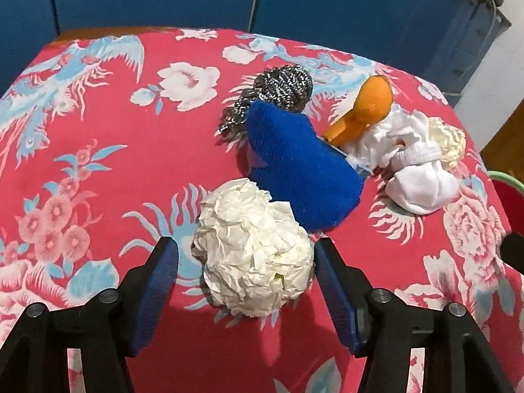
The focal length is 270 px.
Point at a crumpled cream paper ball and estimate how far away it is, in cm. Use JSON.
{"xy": [254, 253], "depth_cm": 10.2}
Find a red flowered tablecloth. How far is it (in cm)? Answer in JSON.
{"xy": [77, 134], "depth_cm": 17.9}
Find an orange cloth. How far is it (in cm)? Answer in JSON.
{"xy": [367, 108], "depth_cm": 15.9}
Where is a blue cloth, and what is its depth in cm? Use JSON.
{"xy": [298, 160], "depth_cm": 14.7}
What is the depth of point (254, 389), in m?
0.10
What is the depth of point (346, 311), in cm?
7.2
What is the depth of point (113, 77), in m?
0.22
